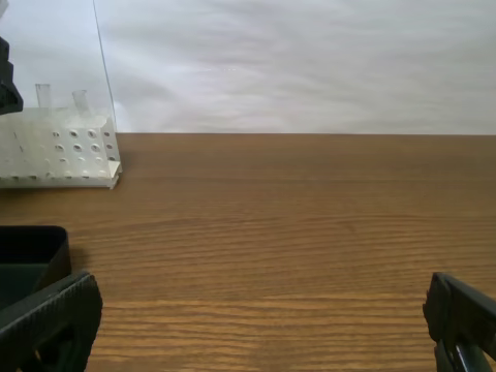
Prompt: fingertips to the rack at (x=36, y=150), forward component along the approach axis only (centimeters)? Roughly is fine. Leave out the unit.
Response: 29

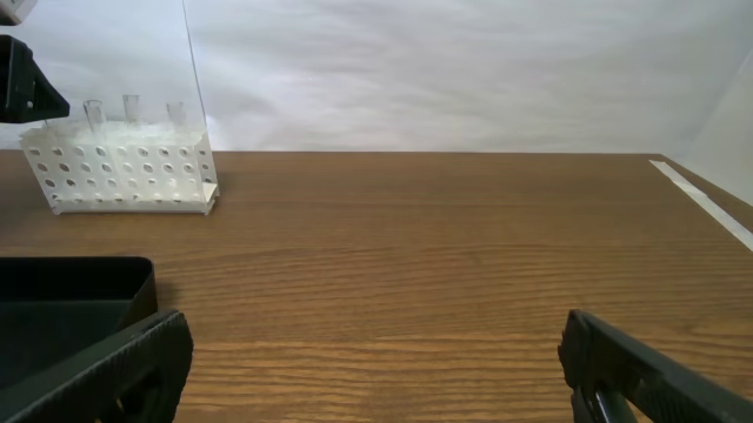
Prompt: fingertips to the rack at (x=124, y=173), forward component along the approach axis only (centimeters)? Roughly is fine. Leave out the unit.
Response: 29

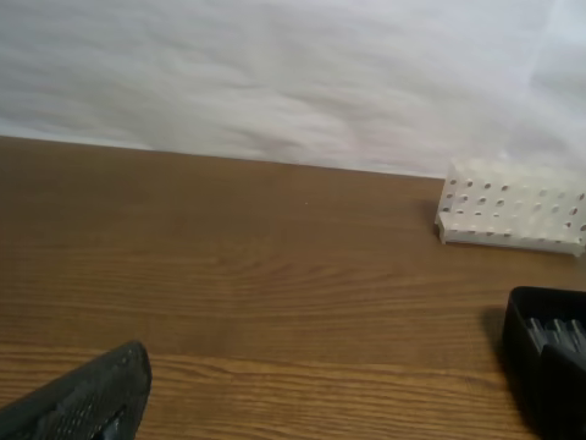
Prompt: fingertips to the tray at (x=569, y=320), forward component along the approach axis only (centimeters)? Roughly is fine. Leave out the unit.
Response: 21

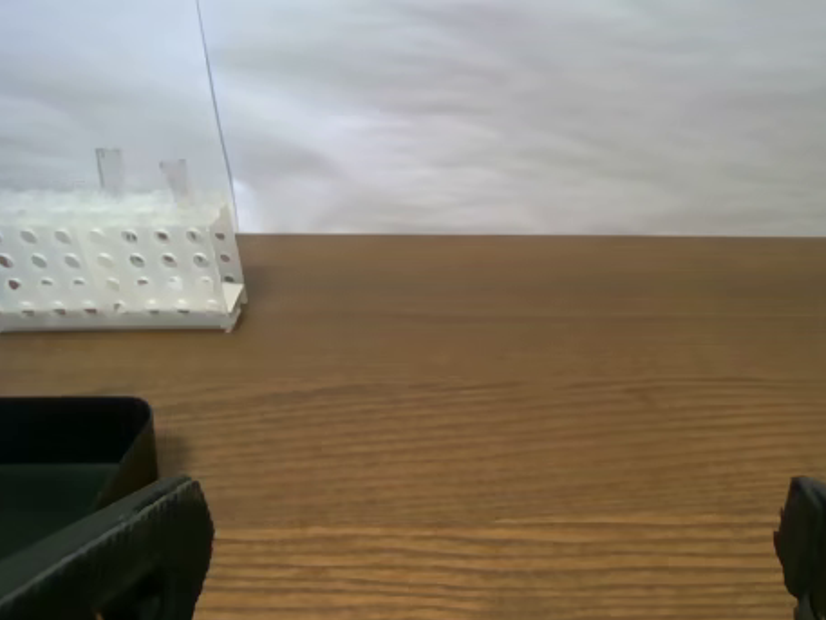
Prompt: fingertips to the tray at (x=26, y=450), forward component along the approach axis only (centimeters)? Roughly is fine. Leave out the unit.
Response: 15

